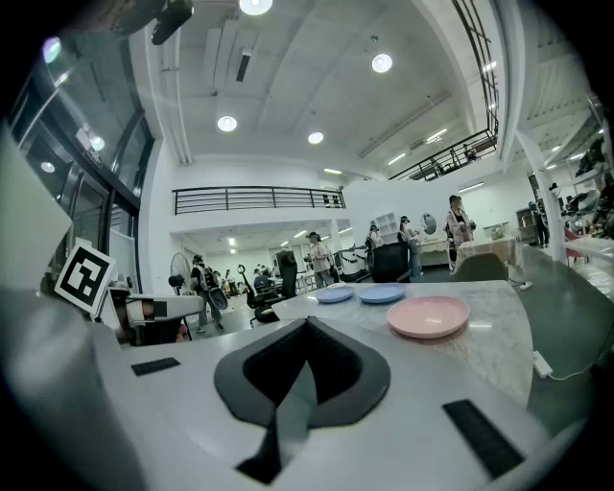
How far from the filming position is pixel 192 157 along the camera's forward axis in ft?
11.05

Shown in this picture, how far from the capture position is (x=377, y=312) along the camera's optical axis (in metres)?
0.50

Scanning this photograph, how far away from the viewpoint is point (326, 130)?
4.76 m

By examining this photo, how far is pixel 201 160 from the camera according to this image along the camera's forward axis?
3.60 meters

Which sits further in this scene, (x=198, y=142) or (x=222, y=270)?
(x=222, y=270)

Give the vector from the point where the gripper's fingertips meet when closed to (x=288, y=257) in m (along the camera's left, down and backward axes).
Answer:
(0.247, 0.083, -1.732)

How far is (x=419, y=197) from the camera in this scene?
3.24 metres

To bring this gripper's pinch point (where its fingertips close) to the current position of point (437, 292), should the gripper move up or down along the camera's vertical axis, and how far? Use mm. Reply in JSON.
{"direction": "down", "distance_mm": 141}

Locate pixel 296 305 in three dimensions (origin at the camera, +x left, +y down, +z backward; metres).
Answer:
(0.068, 0.355, -0.841)

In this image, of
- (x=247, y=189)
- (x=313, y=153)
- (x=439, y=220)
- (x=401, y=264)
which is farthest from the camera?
(x=313, y=153)

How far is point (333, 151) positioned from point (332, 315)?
7146mm

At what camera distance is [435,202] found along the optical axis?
9.658 feet

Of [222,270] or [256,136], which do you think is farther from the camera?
[222,270]

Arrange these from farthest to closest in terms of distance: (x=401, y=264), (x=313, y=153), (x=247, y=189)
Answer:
1. (x=313, y=153)
2. (x=247, y=189)
3. (x=401, y=264)

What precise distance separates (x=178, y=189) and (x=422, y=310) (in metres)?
5.21

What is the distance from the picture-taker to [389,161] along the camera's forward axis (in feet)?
21.84

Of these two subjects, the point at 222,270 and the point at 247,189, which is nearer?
the point at 247,189

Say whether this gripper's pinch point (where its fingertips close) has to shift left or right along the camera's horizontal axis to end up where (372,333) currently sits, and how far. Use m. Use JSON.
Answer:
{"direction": "right", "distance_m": 0.196}

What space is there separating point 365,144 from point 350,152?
838 millimetres

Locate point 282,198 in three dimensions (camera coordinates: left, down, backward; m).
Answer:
(0.847, -1.590, -4.625)

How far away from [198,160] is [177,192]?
4.254ft

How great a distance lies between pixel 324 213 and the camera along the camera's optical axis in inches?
202.01

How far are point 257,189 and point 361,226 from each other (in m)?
3.68

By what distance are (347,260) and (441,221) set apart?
2.80 metres

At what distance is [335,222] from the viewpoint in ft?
17.34

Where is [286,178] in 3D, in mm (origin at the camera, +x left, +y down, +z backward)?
(784, -2459, -4911)

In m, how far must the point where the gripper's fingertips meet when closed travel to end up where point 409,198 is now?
4.63
